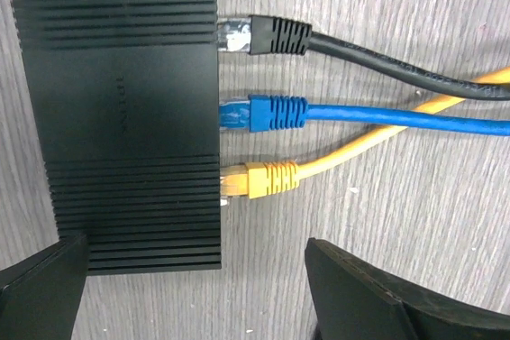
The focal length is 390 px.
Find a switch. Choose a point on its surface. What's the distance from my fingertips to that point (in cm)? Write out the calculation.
Where the fingertips would meet: pixel (194, 243), depth ≈ 14.9 cm
Switch: pixel (127, 114), depth ≈ 13.7 cm
Ahead = object depth - fingertip depth = 13.7 - 14.9 = -1.2 cm
Right of the fingertips ≈ -2.3 cm
Down from the fingertips ≈ -4.7 cm
Straight-line distance = √(ahead² + right² + down²) = √((-1.2)² + (-2.3)² + (-4.7)²) = 5.4 cm
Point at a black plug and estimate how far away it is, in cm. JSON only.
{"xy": [276, 35], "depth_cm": 13.7}
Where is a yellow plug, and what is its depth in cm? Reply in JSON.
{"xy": [267, 179], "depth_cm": 16.0}
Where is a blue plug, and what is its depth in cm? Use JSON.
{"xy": [271, 114], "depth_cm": 14.7}
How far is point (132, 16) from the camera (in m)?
0.124
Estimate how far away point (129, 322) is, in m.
0.208
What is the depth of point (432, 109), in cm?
16.0
